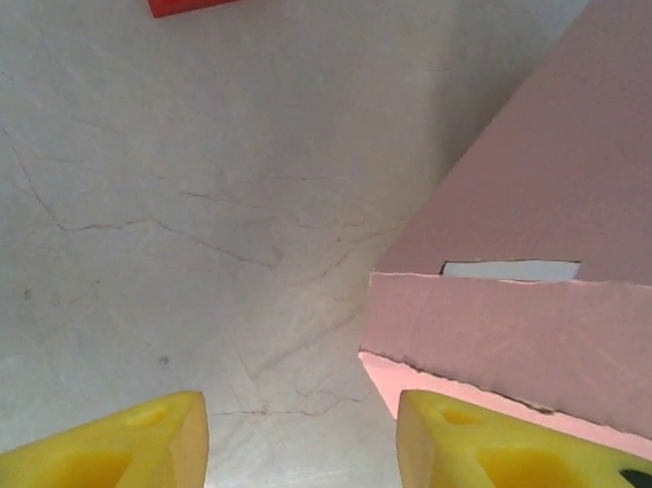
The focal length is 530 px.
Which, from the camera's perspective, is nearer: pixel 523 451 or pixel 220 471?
pixel 523 451

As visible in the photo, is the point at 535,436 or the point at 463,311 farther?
the point at 463,311

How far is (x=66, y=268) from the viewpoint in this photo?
203 millimetres

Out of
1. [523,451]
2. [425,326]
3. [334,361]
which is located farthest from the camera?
[334,361]

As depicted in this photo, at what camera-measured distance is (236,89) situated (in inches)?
9.23

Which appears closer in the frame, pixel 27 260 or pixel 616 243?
pixel 616 243

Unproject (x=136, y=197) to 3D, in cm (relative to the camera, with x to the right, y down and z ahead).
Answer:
(-7.9, -1.9, 21.5)

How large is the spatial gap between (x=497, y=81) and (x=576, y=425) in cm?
24.0

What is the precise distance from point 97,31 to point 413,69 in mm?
160

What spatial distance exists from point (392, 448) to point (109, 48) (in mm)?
237

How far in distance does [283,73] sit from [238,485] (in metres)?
0.192

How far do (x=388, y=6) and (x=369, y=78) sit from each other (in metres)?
0.042

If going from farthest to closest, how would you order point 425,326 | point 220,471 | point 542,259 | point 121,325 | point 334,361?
point 334,361, point 220,471, point 121,325, point 425,326, point 542,259

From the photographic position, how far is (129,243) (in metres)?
0.214

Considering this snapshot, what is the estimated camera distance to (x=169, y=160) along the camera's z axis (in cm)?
22.1

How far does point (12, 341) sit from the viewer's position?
194 mm

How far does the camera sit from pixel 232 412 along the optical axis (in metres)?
0.239

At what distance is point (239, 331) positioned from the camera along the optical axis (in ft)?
0.784

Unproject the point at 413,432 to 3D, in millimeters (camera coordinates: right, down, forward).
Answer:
(14, 29, 85)

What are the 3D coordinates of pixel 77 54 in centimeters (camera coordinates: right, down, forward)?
(-9.9, -7.6, 20.1)

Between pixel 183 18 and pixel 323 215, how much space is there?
0.110 metres

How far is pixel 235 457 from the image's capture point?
240 millimetres

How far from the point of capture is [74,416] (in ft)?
0.677
